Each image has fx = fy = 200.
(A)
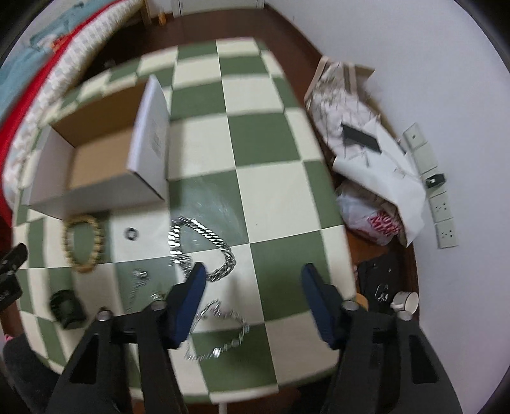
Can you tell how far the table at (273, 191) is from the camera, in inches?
About 8.0 inches.
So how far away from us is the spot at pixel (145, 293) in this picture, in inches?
Its depth is about 6.6 inches.
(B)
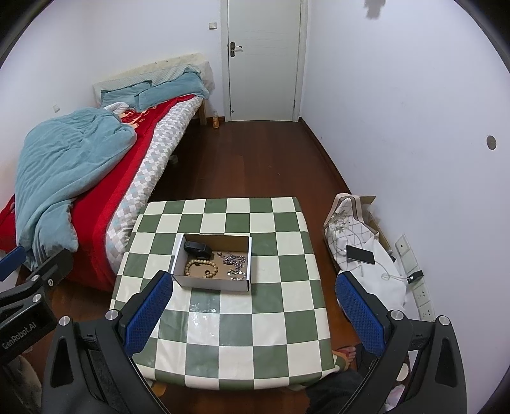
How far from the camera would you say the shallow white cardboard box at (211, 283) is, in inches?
Its depth is about 16.7 inches.
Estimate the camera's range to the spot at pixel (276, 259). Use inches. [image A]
Maybe 7.3 inches.
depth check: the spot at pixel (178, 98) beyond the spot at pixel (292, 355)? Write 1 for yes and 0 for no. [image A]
1
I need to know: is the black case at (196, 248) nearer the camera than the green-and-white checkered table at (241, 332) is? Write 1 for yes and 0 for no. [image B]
0
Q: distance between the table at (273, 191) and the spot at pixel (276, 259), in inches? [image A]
Roughly 2.7 inches in a straight line.
